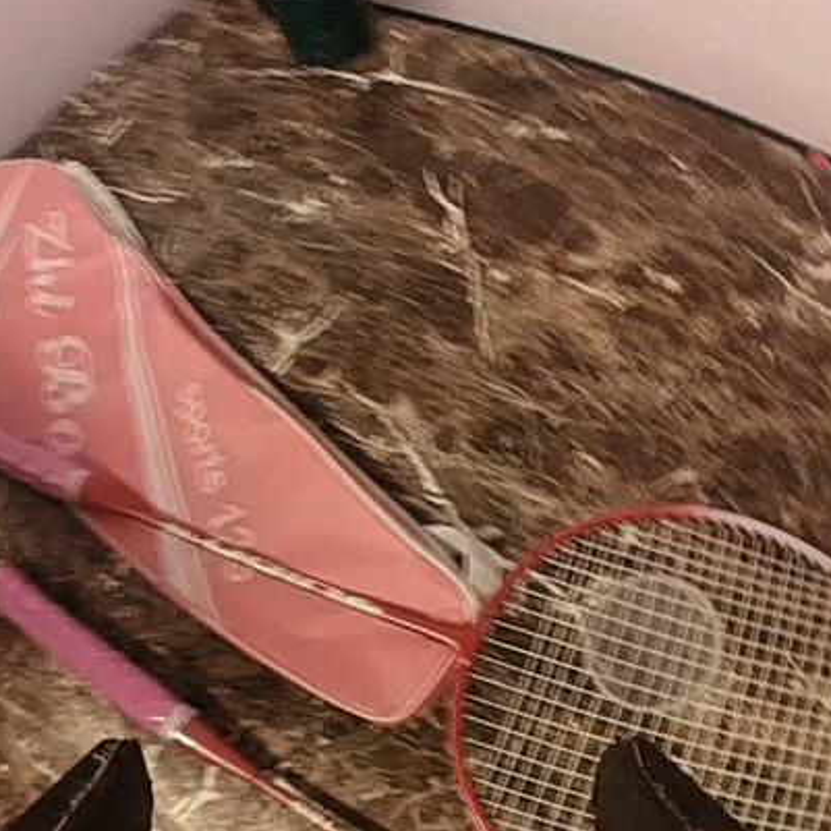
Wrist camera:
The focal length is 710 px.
**Do the jaws appear to the right of the bag at (117, 382)?**
Yes.

**If someone slid the rackets at (336, 823) over to the bag at (117, 382), would it travel up or down in the frame?**
up

**Does sliding the rackets at (336, 823) across to the bag at (117, 382) bring it closer to the camera or take it farther from the camera?**
farther

**If the robot picked up the rackets at (336, 823), which horizontal direction would it need to carry it to reach the bag at (117, 382)?**
left

